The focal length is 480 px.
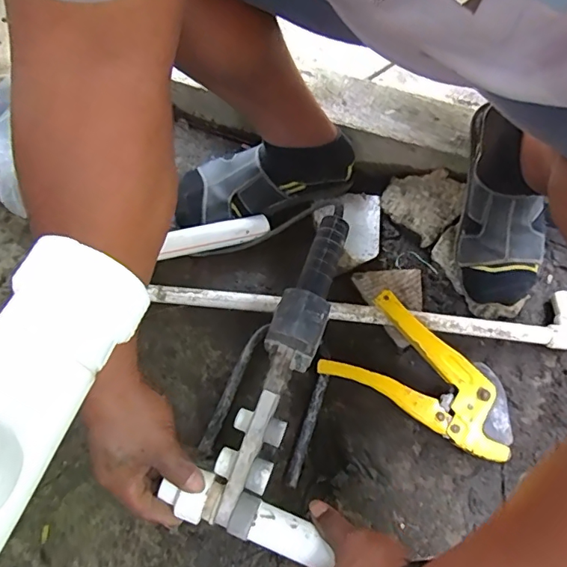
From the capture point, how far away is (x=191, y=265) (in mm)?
627

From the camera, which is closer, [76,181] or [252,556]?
[76,181]

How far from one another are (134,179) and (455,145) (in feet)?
1.592

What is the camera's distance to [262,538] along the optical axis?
408 mm

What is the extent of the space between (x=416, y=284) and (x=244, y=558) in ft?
1.220

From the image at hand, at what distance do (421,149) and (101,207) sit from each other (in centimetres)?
47.5

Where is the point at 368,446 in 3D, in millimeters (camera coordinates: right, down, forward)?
(95, 183, 542)

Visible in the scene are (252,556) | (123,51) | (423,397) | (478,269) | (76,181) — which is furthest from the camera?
(478,269)

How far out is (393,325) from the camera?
58.6 cm

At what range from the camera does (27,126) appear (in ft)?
0.956

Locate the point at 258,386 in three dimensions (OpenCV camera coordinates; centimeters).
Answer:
(-2.9, 12.0, 56.3)

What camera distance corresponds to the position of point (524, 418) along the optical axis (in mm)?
565

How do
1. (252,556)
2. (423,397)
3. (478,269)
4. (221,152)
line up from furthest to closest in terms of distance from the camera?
(221,152) > (478,269) > (423,397) > (252,556)

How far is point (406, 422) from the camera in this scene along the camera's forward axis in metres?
0.556

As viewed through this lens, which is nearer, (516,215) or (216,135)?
(516,215)

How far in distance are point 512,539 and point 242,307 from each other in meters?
0.391

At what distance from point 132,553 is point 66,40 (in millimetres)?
448

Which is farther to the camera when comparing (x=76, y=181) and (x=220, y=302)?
(x=220, y=302)

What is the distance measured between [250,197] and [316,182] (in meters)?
0.092

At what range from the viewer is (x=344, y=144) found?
0.654 meters

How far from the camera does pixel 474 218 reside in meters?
0.594

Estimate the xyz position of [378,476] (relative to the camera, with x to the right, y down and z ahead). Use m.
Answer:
(0.103, 0.211, 0.526)

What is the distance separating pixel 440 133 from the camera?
0.662 meters
